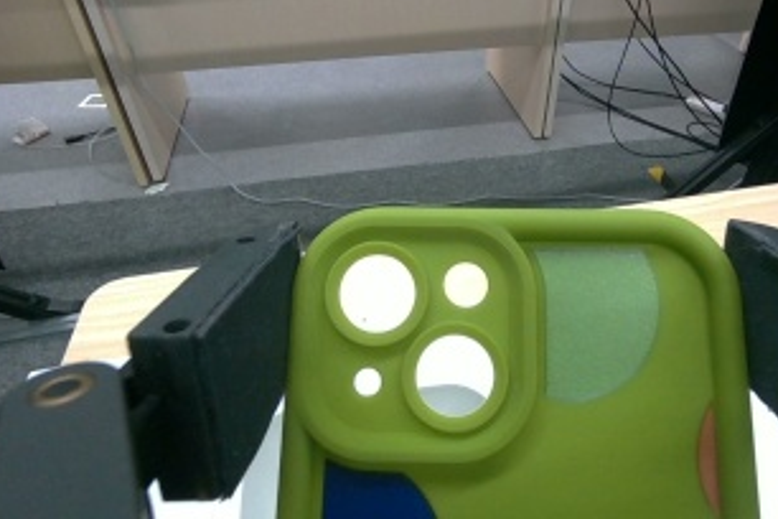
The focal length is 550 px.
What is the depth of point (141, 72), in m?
1.472
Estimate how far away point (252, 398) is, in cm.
7.5
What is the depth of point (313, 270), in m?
0.082
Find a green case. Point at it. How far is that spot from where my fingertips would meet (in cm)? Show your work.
Where the fingertips would meet: at (511, 250), depth ≈ 11.4 cm
Green case: at (514, 385), depth ≈ 7.8 cm
Forward = object depth - fingertip depth = 7.8 - 11.4 = -3.6 cm
Right of the fingertips ≈ -0.2 cm
Down from the fingertips ≈ 1.7 cm
Distance = √(forward² + right² + down²) = √((-3.6)² + (-0.2)² + 1.7²) = 4.0 cm
